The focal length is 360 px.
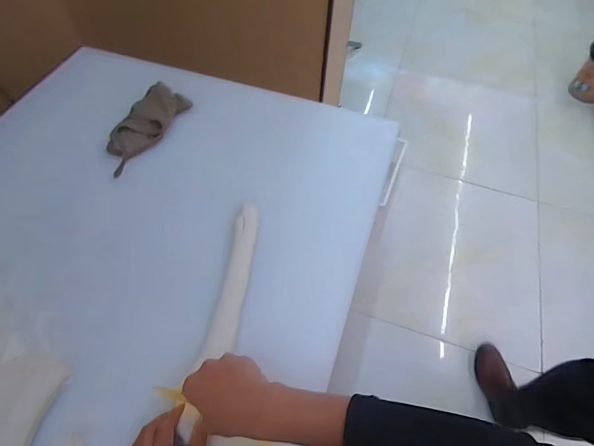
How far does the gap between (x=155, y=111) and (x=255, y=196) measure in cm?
30.0

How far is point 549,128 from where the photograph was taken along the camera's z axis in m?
1.88

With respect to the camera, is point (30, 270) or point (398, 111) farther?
point (398, 111)

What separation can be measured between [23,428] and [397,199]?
137.3 centimetres

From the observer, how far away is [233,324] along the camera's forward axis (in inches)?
20.09

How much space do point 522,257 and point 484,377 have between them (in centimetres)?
50.9

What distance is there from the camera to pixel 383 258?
1453mm

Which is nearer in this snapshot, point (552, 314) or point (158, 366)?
point (158, 366)

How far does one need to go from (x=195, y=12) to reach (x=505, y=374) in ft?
5.15

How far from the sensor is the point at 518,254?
140.6 centimetres

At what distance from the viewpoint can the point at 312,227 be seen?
24.73 inches

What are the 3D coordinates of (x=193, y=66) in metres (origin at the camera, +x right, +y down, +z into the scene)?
(-0.367, -0.553, 1.262)

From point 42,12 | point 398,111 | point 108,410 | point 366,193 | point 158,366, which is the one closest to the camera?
point 108,410

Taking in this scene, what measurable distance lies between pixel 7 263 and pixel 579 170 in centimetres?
219.8

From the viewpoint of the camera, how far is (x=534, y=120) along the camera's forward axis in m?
1.94

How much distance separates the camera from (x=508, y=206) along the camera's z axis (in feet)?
4.73

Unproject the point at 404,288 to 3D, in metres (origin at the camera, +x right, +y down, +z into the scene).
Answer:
(0.428, 0.262, 1.427)

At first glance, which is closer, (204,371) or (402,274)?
(204,371)

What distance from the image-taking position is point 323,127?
2.559 ft

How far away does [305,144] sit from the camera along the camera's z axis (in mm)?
795

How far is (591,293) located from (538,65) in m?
1.43

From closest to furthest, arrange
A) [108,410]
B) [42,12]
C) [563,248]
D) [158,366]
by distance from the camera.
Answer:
[108,410], [158,366], [42,12], [563,248]

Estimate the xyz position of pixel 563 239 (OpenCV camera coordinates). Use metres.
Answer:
(1.156, 0.071, 1.551)
